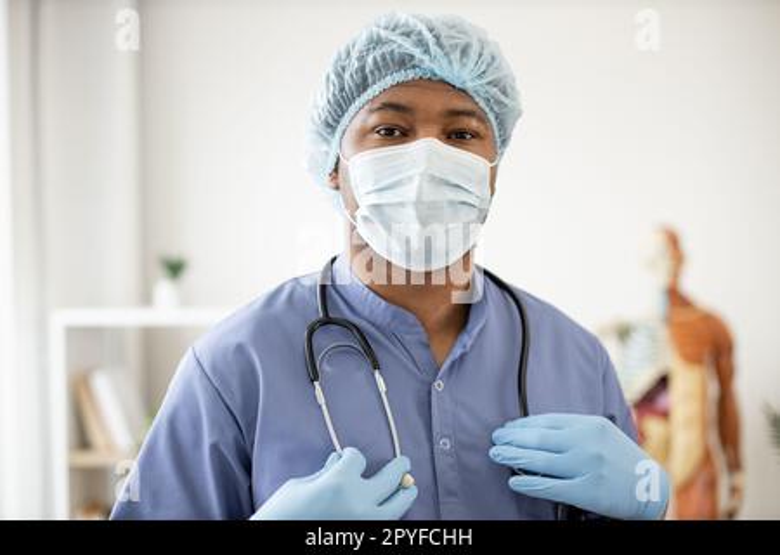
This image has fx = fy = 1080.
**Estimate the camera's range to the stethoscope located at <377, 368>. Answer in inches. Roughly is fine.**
46

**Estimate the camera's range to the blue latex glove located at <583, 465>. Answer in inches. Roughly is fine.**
46

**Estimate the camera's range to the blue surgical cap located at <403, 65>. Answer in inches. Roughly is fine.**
46

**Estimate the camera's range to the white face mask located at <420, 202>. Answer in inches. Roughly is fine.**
46

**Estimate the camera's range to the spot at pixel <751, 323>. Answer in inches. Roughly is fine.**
57

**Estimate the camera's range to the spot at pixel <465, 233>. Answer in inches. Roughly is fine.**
47

